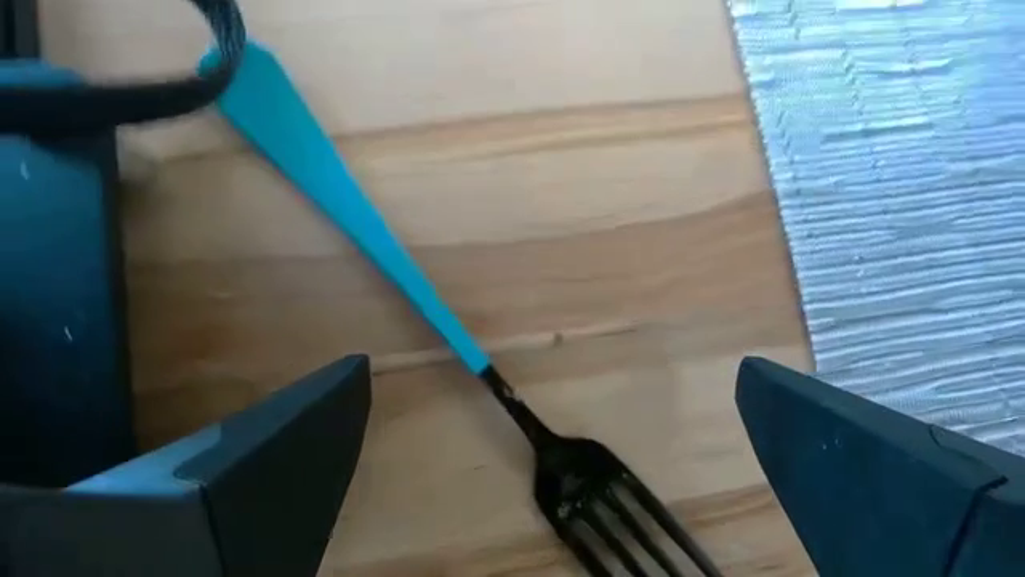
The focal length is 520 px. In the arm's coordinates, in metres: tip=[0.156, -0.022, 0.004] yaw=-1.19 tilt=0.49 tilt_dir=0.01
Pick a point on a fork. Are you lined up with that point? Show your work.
Fork: at (420, 289)
Spot straight below the gripper: (543, 379)
Gap right in the picture ≈ -0.030 m
Gap up in the picture ≈ 0.022 m
Picture right, in the arm's axes = (cos(yaw), sin(yaw)) = (cos(-1.19), sin(-1.19)) = (0.372, -0.928)
Picture up, in the arm's axes = (-sin(yaw), cos(yaw)) = (0.928, 0.372)
Move = gap right × picture right + gap up × picture up = -0.030 × (0.372, -0.928) + 0.022 × (0.928, 0.372) = (0.009, 0.036) m
Target = tip + move = (0.156, -0.022) + (0.009, 0.036) = (0.165, 0.014) m
Length of the move = √(0.009² + 0.036²) = 0.037 m
Lined up (within 0.02 m)? 0.037 ≥ 0.02, so no
